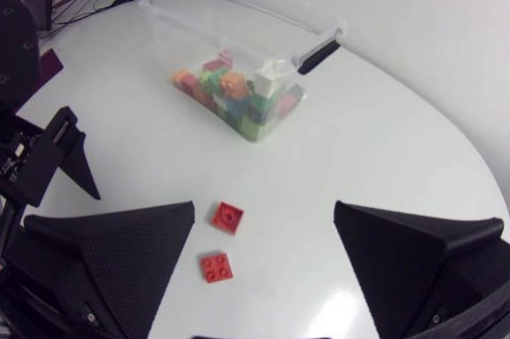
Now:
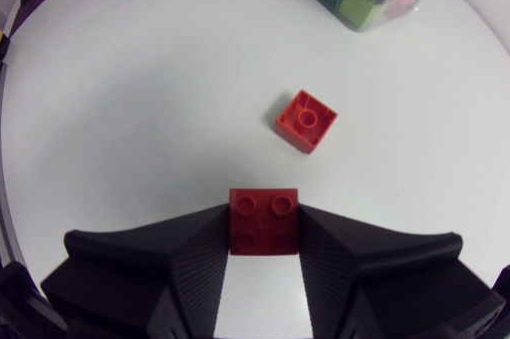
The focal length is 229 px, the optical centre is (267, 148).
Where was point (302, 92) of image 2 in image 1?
[222, 203]
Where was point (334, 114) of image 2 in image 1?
[242, 211]
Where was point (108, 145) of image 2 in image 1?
hidden
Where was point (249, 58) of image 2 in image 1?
[189, 182]
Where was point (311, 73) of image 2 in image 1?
[228, 184]
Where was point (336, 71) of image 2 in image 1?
[244, 178]
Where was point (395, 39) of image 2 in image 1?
[285, 136]
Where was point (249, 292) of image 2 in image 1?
[222, 317]
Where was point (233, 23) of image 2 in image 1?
[174, 157]
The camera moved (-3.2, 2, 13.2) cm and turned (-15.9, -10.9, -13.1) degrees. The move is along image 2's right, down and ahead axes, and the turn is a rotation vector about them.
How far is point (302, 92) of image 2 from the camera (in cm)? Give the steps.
Match in image 1: (222, 203)
Lens distortion: small
Without the rotation = (222, 203) rotated by (15.9, 10.9, 13.1) degrees = (263, 132)
Shift in y = 132 - 92 = 40 px
Pixels from centre = 132 - 148 = -16 px
Depth = (focal length · move down - pixels from centre · move ahead) / shift = (229 · 2 - (-16) · 13.2) / 40 = (458 - (-211.2)) / 40 = 669.2 / 40 = 16.7 cm
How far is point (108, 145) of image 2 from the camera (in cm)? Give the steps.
Match in image 1: hidden, so can't triangulate
Depth ≈ 16.3 cm
